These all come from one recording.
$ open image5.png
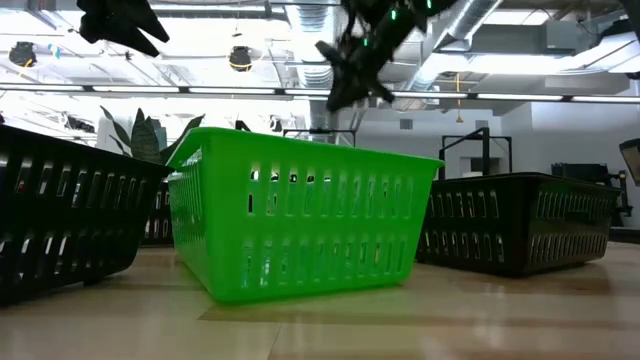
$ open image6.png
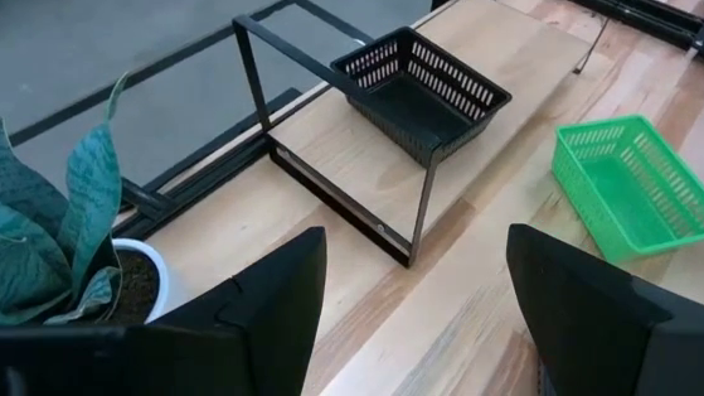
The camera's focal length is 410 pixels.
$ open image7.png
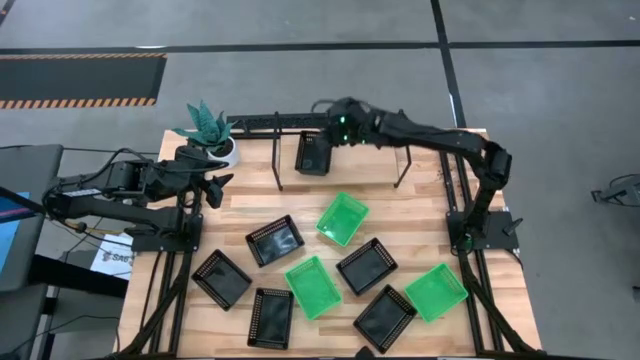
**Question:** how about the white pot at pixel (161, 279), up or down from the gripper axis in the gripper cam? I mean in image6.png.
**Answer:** Down

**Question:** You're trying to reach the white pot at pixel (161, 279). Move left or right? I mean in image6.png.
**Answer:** Left

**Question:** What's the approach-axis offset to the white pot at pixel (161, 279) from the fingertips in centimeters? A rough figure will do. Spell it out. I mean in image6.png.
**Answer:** Sixteen centimetres

